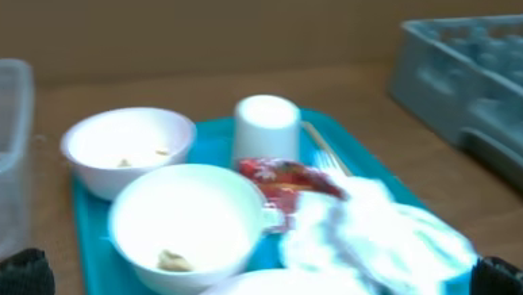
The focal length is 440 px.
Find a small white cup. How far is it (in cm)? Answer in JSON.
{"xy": [265, 114], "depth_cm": 41.6}
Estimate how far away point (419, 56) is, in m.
0.596
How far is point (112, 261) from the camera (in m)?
0.356
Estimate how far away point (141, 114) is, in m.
0.471
